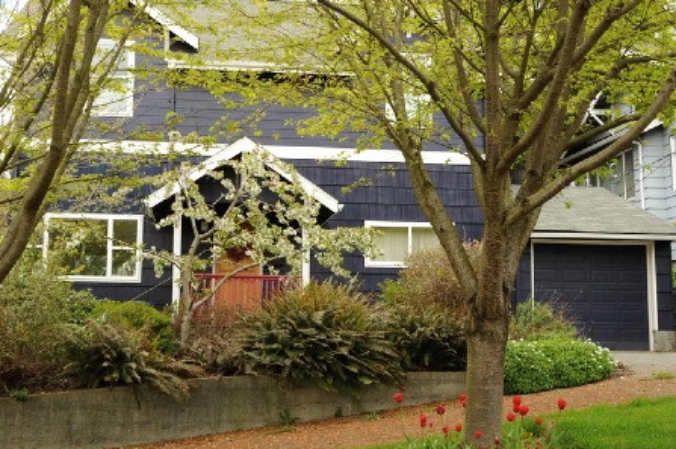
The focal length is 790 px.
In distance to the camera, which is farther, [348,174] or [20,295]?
[348,174]

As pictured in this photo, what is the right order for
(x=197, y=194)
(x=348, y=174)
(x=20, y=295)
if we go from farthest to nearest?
1. (x=348, y=174)
2. (x=197, y=194)
3. (x=20, y=295)

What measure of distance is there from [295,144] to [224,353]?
682 cm

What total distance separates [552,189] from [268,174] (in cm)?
705

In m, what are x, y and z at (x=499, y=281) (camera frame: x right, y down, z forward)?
(1.40, 0.50, 6.95)

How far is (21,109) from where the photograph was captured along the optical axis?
7.33 m

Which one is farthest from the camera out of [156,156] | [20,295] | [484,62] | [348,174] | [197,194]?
[348,174]

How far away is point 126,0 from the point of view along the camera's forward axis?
6970mm

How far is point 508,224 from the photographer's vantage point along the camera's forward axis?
22.5ft

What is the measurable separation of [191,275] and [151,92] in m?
5.62

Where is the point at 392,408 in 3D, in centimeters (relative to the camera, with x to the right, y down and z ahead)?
(73, 250, 1081)

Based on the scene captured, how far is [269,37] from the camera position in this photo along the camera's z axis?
8.80 m

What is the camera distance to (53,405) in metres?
9.68

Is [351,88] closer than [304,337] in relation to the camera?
Yes

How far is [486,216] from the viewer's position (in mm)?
6973

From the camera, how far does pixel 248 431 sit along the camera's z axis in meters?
10.2

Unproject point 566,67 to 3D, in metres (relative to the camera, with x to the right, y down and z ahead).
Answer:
(1.74, -1.20, 6.15)

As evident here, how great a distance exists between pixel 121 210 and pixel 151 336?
5.07 m

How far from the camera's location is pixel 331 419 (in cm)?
1056

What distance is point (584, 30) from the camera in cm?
798

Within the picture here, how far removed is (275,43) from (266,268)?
836cm

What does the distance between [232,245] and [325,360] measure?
3.04 metres

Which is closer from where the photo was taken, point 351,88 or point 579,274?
point 351,88
